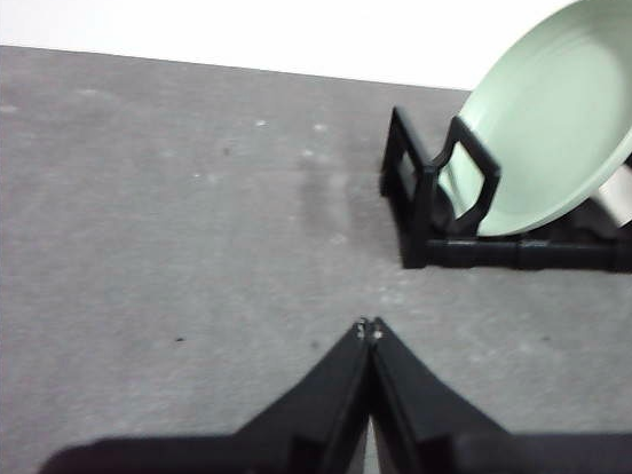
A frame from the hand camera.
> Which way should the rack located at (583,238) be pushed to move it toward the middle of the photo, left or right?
left
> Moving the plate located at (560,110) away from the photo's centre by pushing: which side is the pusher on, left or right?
left
